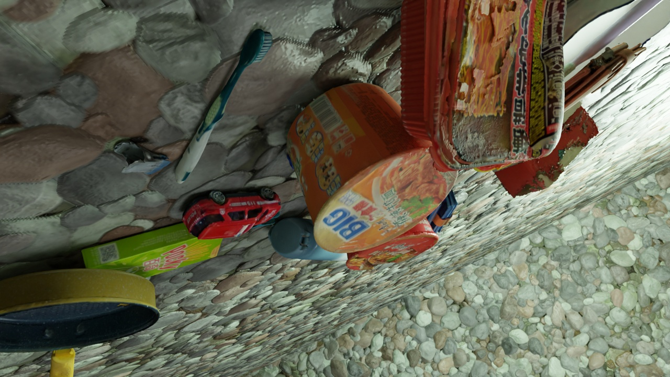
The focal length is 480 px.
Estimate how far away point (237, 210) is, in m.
0.538
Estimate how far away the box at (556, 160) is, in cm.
75.1
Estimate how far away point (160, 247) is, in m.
0.564
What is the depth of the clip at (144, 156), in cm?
40.9
